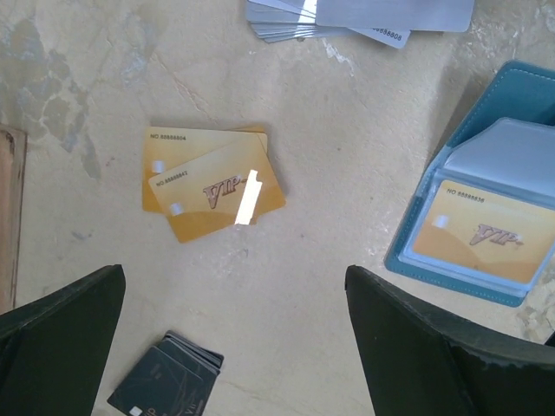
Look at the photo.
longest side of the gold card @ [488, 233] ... 8.6 cm
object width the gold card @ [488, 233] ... 5.4 cm
